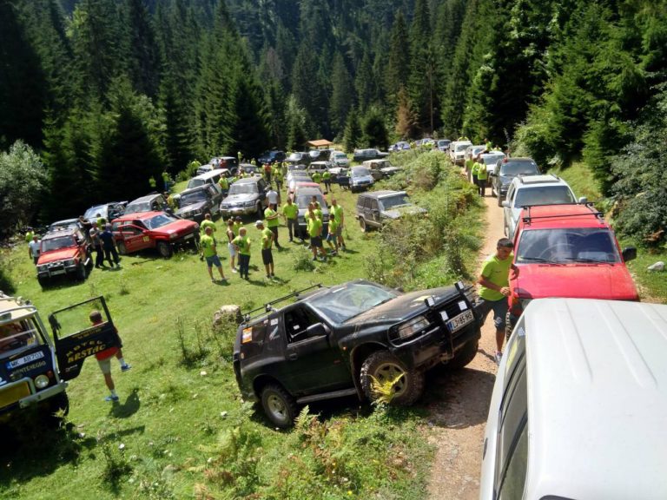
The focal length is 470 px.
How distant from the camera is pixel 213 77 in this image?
60.6m

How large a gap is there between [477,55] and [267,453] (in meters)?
46.0

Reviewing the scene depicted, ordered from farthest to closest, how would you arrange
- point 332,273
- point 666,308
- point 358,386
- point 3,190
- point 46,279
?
point 3,190 > point 46,279 > point 332,273 > point 358,386 > point 666,308

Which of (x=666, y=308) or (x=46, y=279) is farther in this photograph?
(x=46, y=279)

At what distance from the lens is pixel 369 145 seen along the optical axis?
62594mm

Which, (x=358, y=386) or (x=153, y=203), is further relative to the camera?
(x=153, y=203)

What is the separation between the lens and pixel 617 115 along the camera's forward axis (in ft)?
52.6

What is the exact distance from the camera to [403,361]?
568 cm

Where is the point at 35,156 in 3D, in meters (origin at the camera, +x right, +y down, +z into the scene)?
(-22.29, -6.98, 35.16)

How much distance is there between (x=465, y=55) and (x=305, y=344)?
2405 inches

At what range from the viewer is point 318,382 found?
6633 mm

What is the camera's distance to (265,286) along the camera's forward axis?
14.7 metres

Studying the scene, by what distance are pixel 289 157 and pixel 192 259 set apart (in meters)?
32.3

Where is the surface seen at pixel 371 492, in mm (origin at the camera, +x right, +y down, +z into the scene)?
(381, 2448, 4746)

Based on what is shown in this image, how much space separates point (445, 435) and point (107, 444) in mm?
4837

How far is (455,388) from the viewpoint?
21.6ft

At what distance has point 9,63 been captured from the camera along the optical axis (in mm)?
47719

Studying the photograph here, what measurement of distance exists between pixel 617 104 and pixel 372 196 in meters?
9.22

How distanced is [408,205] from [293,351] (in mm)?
12092

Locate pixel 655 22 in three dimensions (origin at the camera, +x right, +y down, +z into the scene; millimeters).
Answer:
(9851, -6980, 14406)

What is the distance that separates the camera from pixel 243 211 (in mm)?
23547

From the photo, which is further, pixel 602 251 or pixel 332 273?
pixel 332 273

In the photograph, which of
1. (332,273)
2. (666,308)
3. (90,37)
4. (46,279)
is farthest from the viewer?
(90,37)
